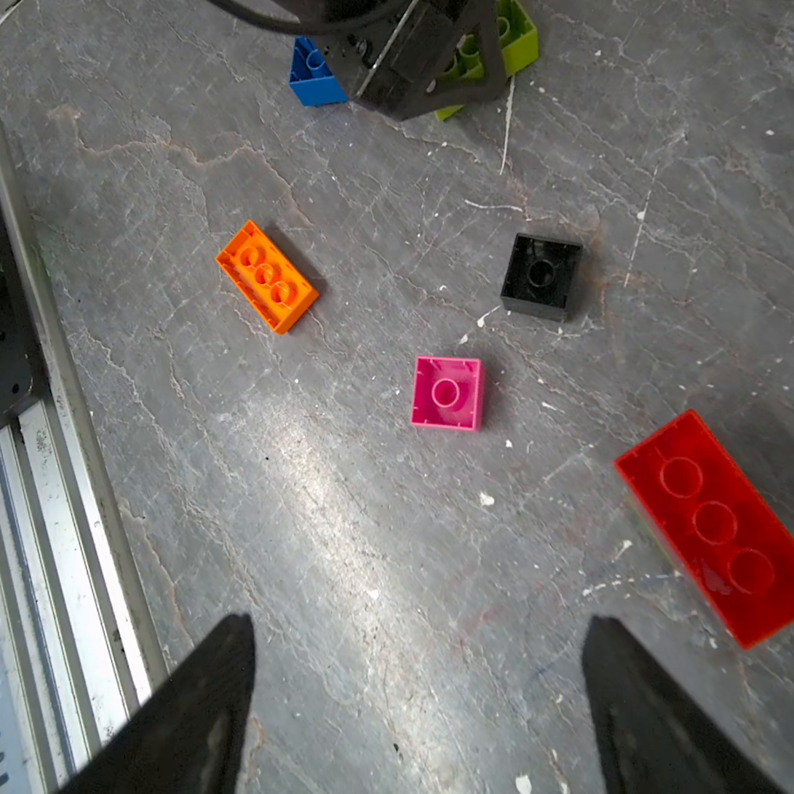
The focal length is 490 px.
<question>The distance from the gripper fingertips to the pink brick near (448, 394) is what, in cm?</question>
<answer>14.6cm.</answer>
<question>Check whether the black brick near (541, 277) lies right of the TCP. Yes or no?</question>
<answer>Yes.</answer>
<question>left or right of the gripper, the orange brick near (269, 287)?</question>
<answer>Left.</answer>
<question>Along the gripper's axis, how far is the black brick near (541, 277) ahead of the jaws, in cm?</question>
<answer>16.7cm.</answer>
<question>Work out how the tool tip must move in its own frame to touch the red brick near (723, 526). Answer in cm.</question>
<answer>Right by 9.5cm / down by 2.9cm / forward by 5.8cm.</answer>
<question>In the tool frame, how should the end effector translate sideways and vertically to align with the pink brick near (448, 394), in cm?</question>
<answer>Right by 0.8cm / down by 3.2cm.</answer>
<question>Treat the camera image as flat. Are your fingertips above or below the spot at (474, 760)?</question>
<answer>Above.</answer>
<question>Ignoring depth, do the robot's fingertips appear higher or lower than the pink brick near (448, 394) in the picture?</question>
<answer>Lower.</answer>
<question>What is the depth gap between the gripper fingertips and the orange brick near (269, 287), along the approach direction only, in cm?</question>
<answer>20.6cm.</answer>
